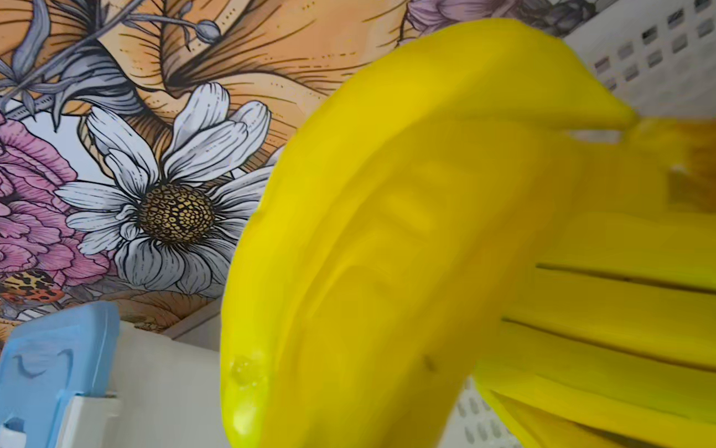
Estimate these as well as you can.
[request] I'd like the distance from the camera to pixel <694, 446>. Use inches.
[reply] I'd estimate 6.3 in.
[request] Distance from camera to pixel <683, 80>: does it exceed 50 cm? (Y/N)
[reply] N
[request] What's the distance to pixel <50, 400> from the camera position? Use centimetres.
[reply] Somewhere near 30.8 cm.
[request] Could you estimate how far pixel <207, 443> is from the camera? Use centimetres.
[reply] 34.7 cm.
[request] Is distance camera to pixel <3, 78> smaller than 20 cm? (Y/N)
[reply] N
